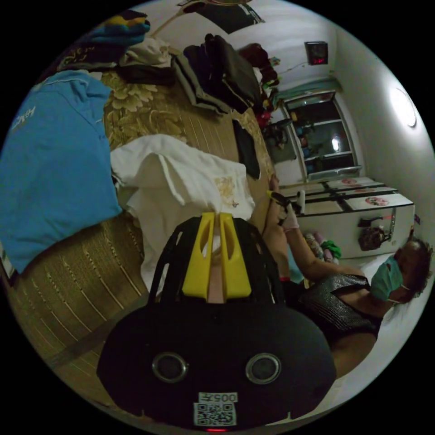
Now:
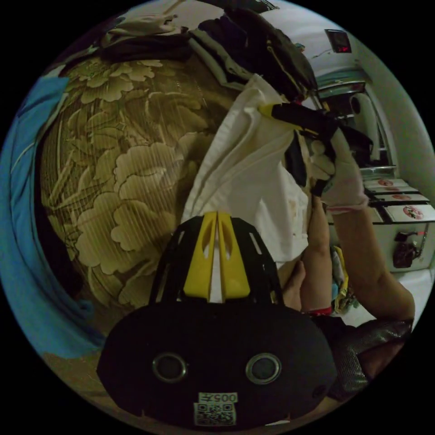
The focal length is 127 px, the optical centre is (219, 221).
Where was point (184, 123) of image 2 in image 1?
[169, 130]
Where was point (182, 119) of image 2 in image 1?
[168, 127]
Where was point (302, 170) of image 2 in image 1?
[256, 166]
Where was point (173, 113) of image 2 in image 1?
[163, 124]
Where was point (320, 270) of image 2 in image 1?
[276, 242]
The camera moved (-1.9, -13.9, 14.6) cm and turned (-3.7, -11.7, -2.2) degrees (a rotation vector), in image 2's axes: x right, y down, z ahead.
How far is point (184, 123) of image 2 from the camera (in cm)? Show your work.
Same point in image 1: (169, 130)
Lens distortion: too large to triangulate
Estimated depth ≈ 17.1 cm
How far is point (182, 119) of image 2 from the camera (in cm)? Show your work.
Same point in image 1: (168, 127)
Lens distortion: too large to triangulate
Estimated depth ≈ 16.7 cm
